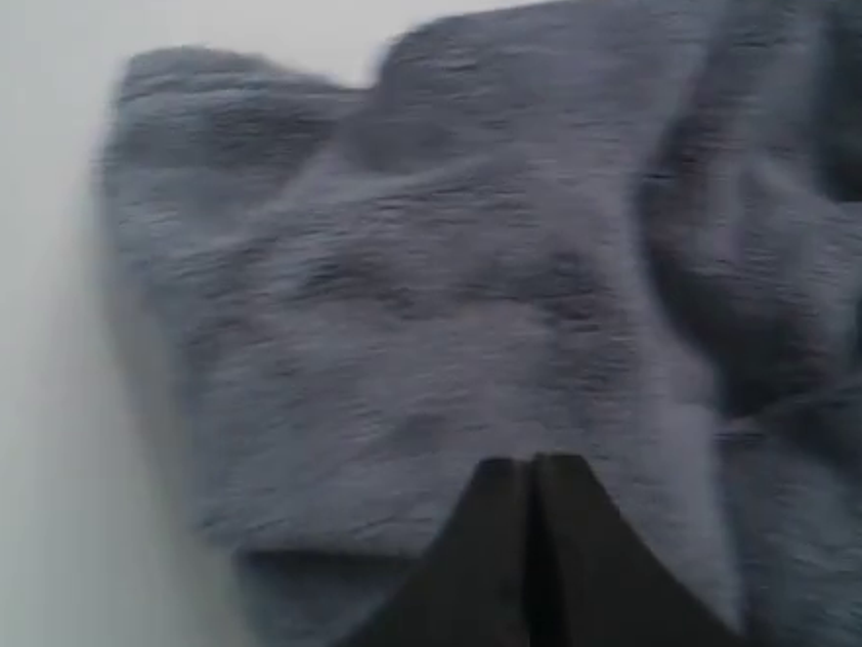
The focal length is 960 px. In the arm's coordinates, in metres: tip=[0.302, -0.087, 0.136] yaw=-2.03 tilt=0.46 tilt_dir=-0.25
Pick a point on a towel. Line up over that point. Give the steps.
Towel: pixel (767, 237)
Spot straight below the gripper: (582, 471)
Offset right in the image ≈ 0.047 m
Offset up in the image ≈ 0.060 m
Image right, in the arm's axes = (cos(yaw), sin(yaw)) = (cos(-2.03), sin(-2.03)) = (-0.443, -0.896)
Image up, in the arm's axes = (-sin(yaw), cos(yaw)) = (0.896, -0.443)
Move = offset right × image right + offset up × image up = 0.047 × (-0.443, -0.896) + 0.060 × (0.896, -0.443) = (0.033, -0.069) m
New position = tip + move = (0.302, -0.087) + (0.033, -0.069) = (0.335, -0.156) m
Distance to move = √(0.033² + (-0.069)²) = 0.076 m
Lined up before moving (within 0.02 m)? 0.076 ≥ 0.02, so no
